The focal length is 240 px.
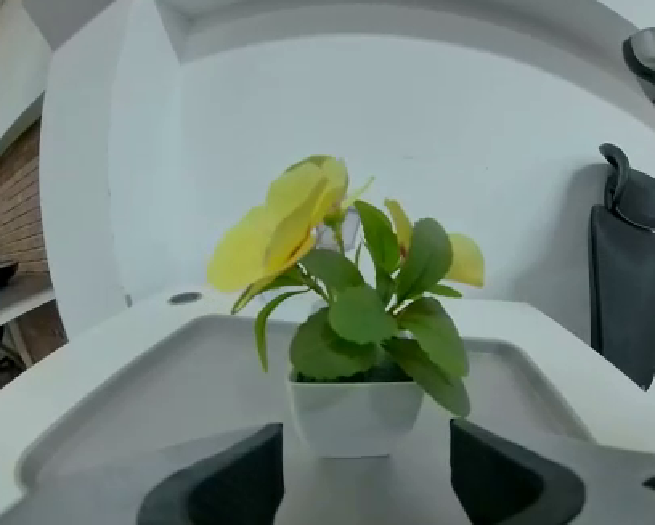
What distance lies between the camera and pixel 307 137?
530 millimetres

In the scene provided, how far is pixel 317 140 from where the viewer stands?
527 millimetres

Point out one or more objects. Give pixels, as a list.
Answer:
- stiff white pot (353, 416)

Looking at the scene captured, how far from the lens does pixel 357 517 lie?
3.35 inches

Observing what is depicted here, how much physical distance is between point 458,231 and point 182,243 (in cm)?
69.2

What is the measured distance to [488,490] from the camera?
40 millimetres

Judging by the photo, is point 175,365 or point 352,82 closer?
point 175,365

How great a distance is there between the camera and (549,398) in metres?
0.136

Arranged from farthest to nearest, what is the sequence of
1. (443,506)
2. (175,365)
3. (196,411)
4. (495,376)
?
(175,365)
(495,376)
(196,411)
(443,506)

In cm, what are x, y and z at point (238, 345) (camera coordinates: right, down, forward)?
(-10.3, 9.1, 25.9)

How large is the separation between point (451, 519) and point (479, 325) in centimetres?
31.5

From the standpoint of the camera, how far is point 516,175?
45.7cm

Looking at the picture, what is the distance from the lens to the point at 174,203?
0.599 meters

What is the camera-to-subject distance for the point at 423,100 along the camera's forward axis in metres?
0.469

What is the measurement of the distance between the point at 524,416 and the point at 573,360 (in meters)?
0.184

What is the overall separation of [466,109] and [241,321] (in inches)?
23.71

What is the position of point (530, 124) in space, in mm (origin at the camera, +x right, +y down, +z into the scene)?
(451, -348, 426)

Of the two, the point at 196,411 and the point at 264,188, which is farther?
the point at 264,188
